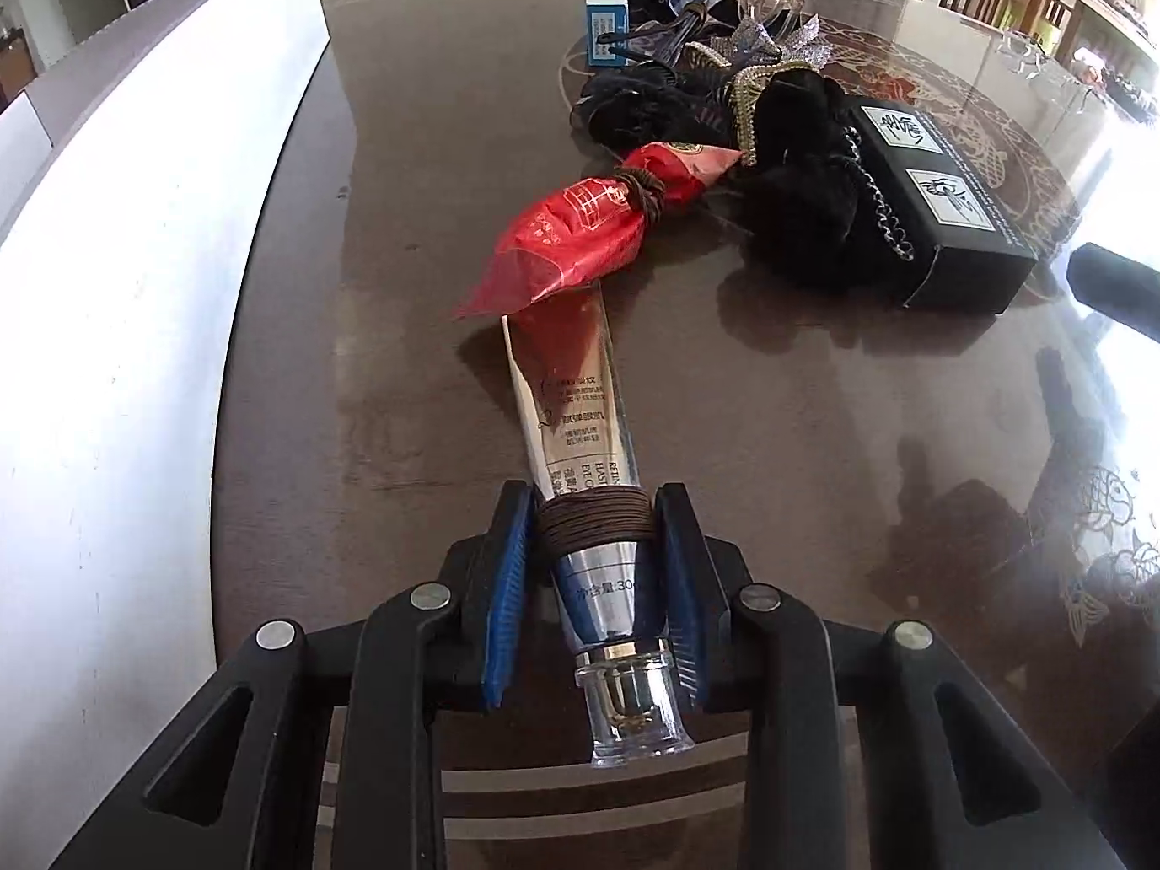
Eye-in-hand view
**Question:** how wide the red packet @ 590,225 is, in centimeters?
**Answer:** 3.1 centimeters

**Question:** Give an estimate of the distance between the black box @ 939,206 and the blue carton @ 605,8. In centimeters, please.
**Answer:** 20.4 centimeters

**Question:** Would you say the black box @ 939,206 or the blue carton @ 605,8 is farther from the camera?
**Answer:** the blue carton

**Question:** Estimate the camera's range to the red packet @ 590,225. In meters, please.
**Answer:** 0.153 meters

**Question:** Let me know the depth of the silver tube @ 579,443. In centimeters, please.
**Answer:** 13.3 centimeters

